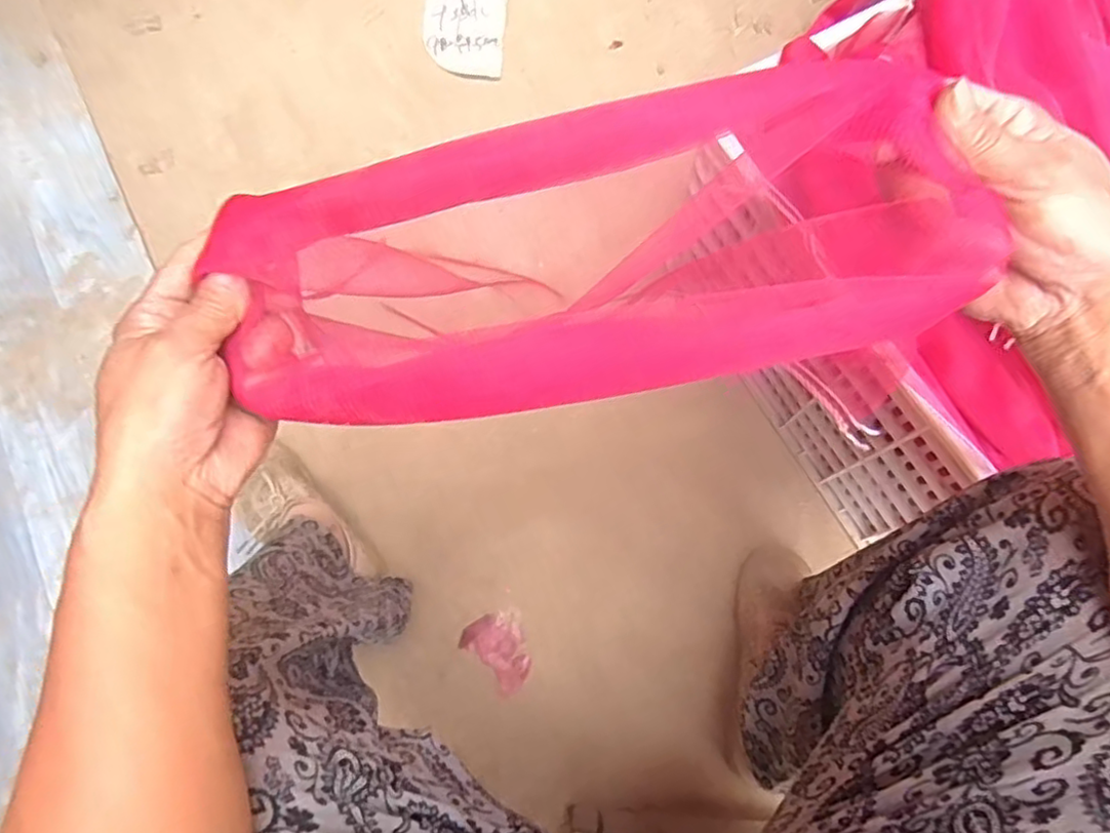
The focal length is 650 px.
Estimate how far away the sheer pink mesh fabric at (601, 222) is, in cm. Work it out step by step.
Edge pixels: (225, 361), (1002, 206)
Real size ≈ 34.0 cm
Size in the image = √((1002 − 225)² + (361 − 206)²) = 792 px
Depth = focal length × real size ÷ size in the image = 650 × 34.0 ÷ 792 = 27.9 cm
